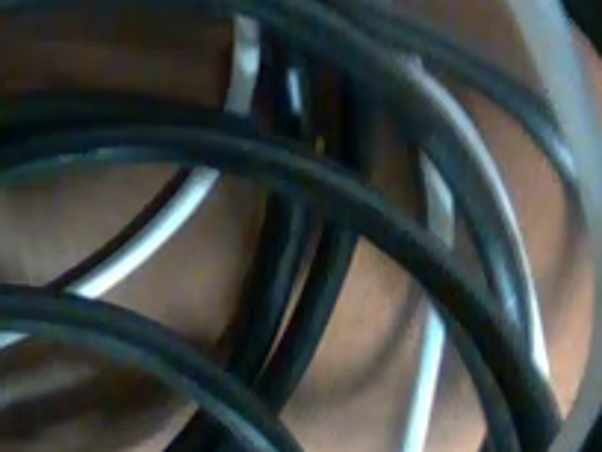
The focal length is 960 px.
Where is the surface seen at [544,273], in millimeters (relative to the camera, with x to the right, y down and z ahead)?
(33, 7, 146)

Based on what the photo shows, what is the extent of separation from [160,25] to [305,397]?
55 mm

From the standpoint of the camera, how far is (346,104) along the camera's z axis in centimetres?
11.6

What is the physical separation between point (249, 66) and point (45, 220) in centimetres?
2.9

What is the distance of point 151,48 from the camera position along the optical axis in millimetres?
109

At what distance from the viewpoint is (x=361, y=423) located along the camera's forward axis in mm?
140

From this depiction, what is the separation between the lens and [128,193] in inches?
4.39

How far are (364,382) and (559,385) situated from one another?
32 mm

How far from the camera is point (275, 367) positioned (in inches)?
4.79

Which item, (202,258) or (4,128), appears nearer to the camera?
(4,128)

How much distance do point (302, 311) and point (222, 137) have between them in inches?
1.15

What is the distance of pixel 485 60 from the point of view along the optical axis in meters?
0.117

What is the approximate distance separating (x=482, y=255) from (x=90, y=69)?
5.2 cm

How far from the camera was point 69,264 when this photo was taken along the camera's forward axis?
0.364ft

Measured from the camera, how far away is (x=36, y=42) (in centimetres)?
10.2

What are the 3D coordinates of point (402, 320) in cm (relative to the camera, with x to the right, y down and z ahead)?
(1.3, 1.3, 13.8)

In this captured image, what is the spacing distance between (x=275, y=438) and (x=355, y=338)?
0.029 m

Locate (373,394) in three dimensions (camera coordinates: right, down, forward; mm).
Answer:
(9, 24, 139)

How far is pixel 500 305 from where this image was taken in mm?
116
